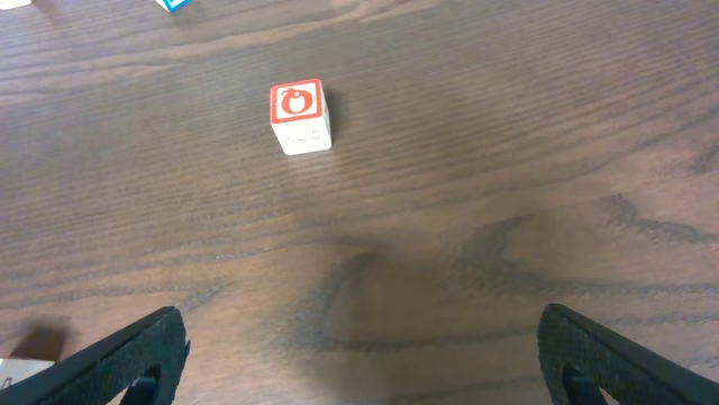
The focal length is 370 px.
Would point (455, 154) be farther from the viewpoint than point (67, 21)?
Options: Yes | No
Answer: No
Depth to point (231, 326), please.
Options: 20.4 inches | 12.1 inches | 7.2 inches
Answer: 7.2 inches
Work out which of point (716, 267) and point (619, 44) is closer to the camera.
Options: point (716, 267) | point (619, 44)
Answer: point (716, 267)
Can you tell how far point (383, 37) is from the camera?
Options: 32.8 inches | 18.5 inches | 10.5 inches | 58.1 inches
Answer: 10.5 inches
